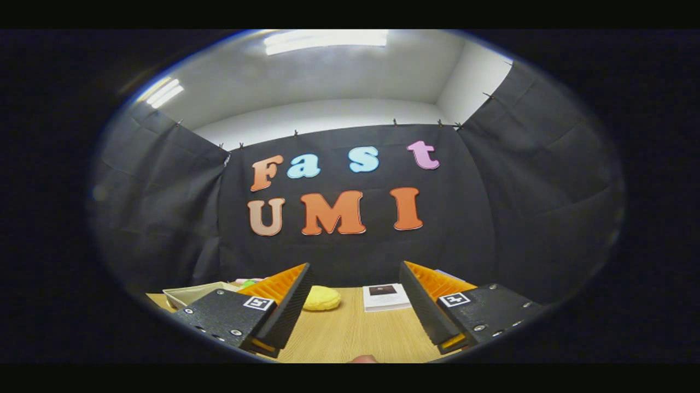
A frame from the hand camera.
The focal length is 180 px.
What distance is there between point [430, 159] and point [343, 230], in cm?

49 centimeters

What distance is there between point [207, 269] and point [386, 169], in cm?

99 centimeters

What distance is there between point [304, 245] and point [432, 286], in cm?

63 centimeters

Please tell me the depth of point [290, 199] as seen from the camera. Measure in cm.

73 centimeters

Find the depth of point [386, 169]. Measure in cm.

67 centimeters

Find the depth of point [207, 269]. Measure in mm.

691 millimeters

